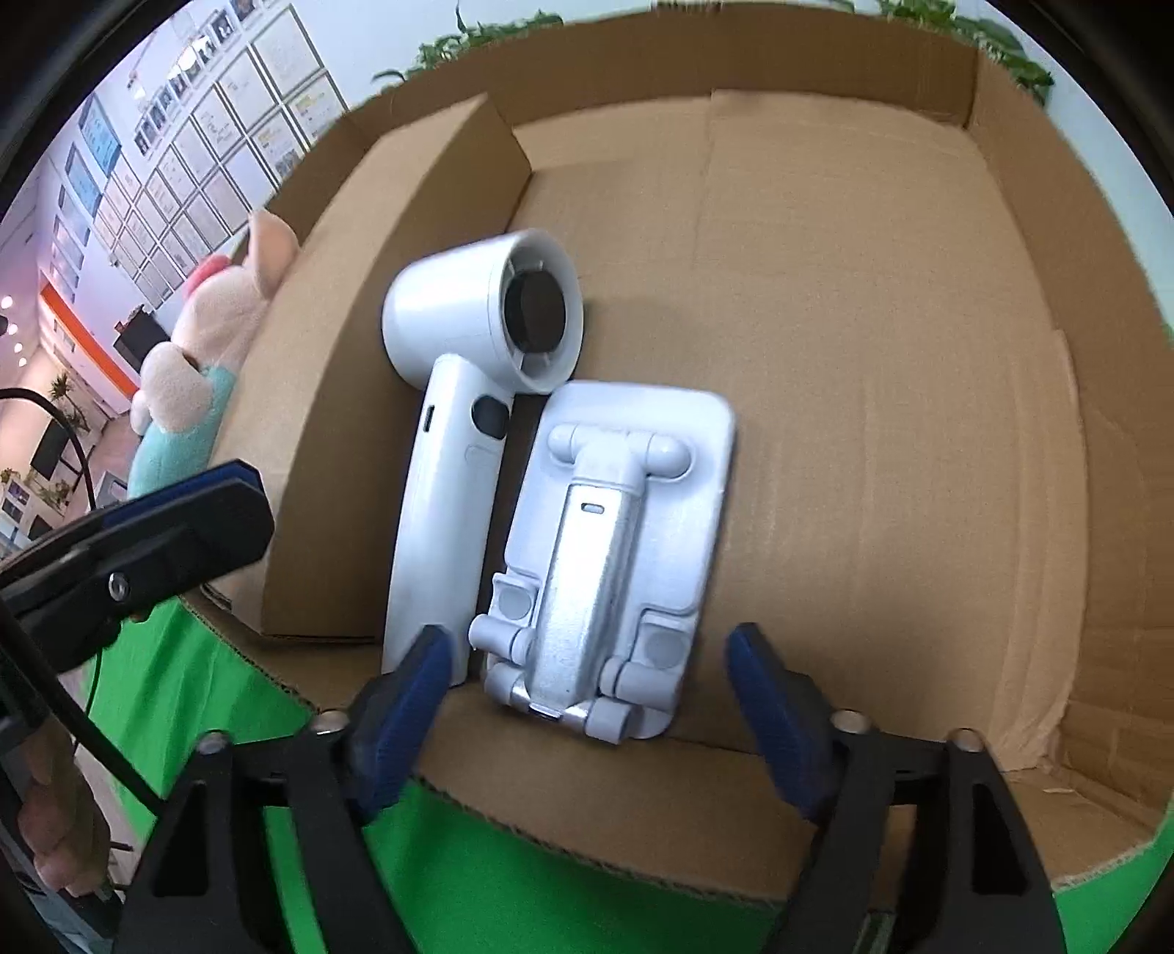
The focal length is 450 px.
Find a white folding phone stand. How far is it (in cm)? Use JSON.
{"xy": [588, 627], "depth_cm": 13.7}
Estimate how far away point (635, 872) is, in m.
0.07
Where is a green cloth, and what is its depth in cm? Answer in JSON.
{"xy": [470, 889], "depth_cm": 12.4}
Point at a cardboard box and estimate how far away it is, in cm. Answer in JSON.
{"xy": [821, 220], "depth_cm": 15.9}
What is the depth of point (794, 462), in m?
0.15
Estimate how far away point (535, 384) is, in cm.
16.5
